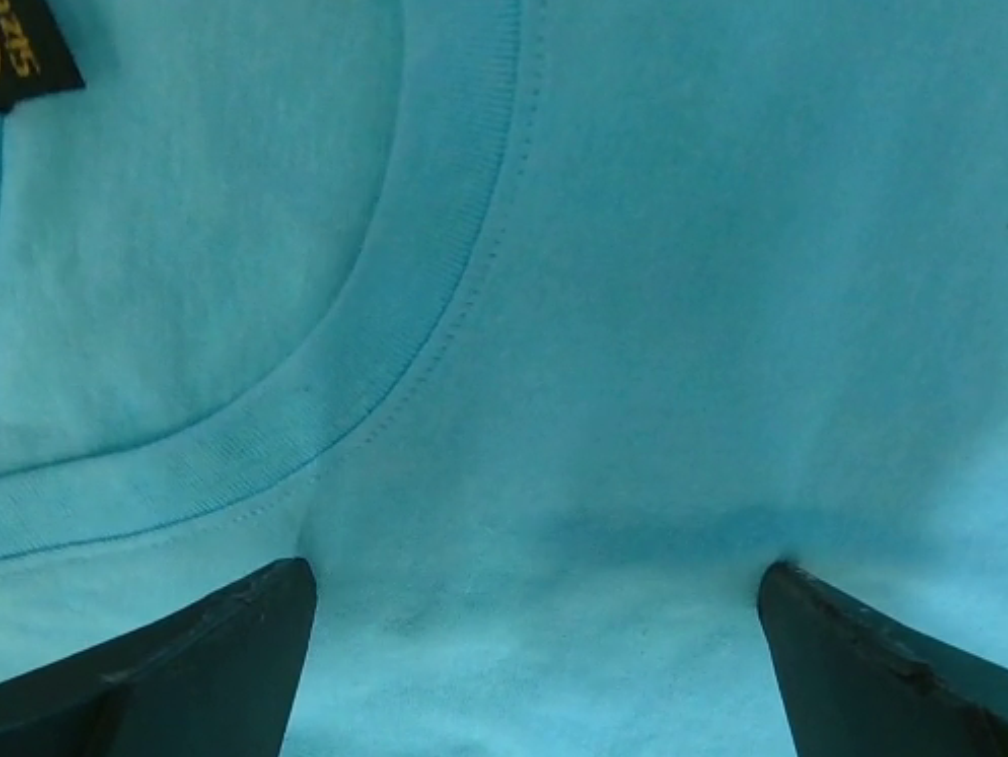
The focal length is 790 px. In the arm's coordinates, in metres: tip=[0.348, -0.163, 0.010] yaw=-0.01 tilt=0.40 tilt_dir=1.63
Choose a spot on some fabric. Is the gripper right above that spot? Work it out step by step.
Fabric: pixel (540, 313)
Spot straight below the gripper: (536, 590)
Gap right in the picture ≈ 0.000 m
Gap up in the picture ≈ 0.053 m
Picture right, in the arm's axes = (cos(yaw), sin(yaw)) = (cos(-0.01), sin(-0.01)) = (1.000, -0.010)
Picture up, in the arm's axes = (-sin(yaw), cos(yaw)) = (0.010, 1.000)
Move = gap right × picture right + gap up × picture up = 0.000 × (1.000, -0.010) + 0.053 × (0.010, 1.000) = (0.001, 0.053) m
Target = tip + move = (0.348, -0.163) + (0.001, 0.053) = (0.349, -0.110) m
Distance to move = √(0.001² + 0.053²) = 0.053 m
Lined up (within 0.02 m)? 0.053 ≥ 0.02, so no
